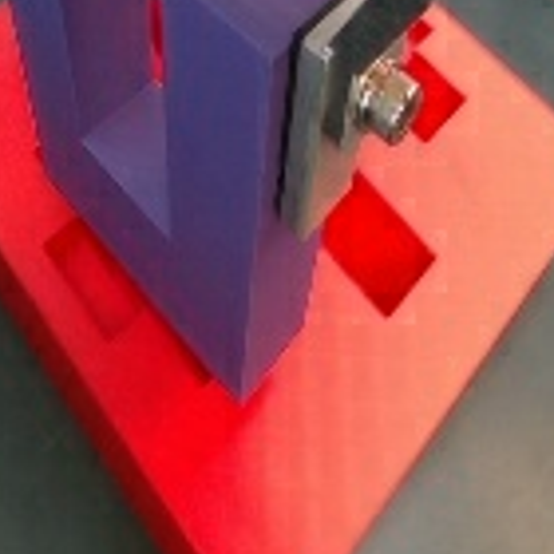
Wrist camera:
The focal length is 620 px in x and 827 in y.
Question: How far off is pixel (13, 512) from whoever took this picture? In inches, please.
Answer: Roughly 9.3 in from the viewpoint.

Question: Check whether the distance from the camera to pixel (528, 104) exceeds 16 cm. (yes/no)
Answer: Yes

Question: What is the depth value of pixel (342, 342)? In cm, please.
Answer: Maybe 23.5 cm.

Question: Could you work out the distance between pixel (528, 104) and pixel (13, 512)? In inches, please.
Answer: I get 10.6 in.

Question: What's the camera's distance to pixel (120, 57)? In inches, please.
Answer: That's 7.3 in.

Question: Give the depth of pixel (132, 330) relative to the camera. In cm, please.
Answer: Depth: 22.0 cm.

